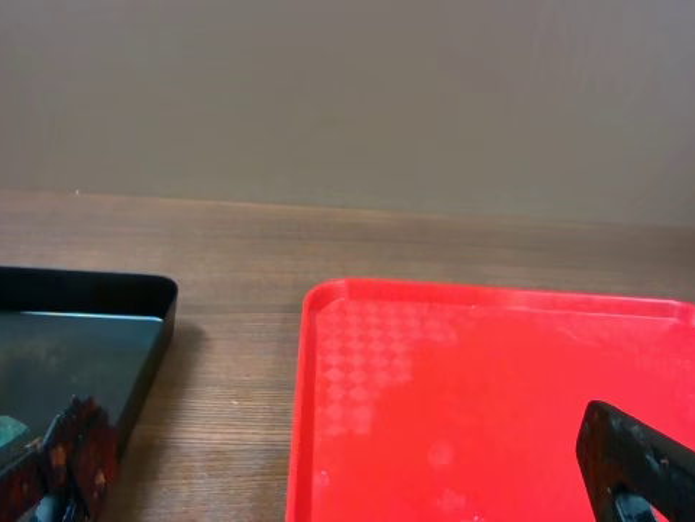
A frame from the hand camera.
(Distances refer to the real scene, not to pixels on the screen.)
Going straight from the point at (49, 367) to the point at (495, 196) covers 53.7 cm.
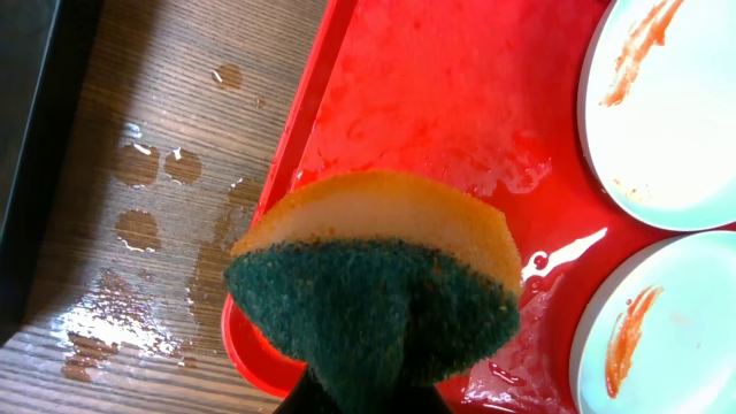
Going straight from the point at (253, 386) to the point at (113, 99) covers 18.1 cm.
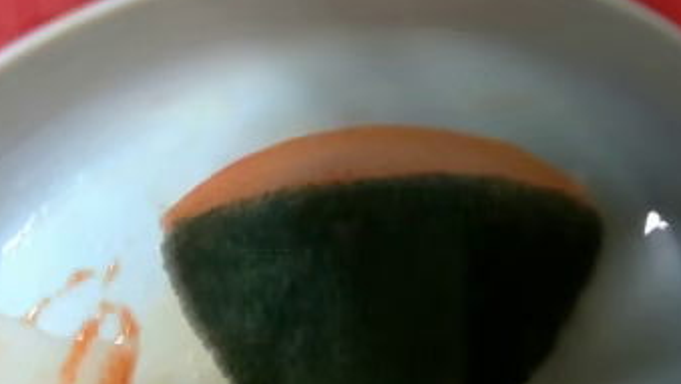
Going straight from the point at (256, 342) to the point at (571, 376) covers 5.9 cm.
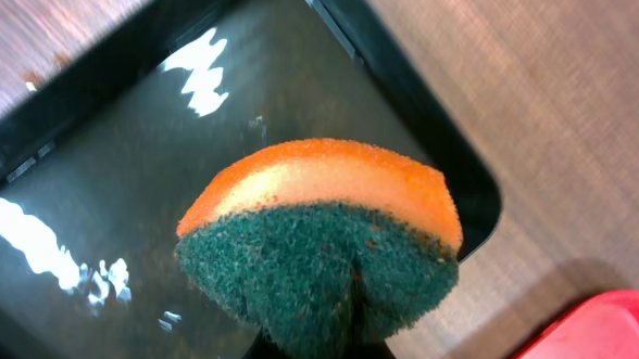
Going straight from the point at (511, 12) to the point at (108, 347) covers 31.0 cm.
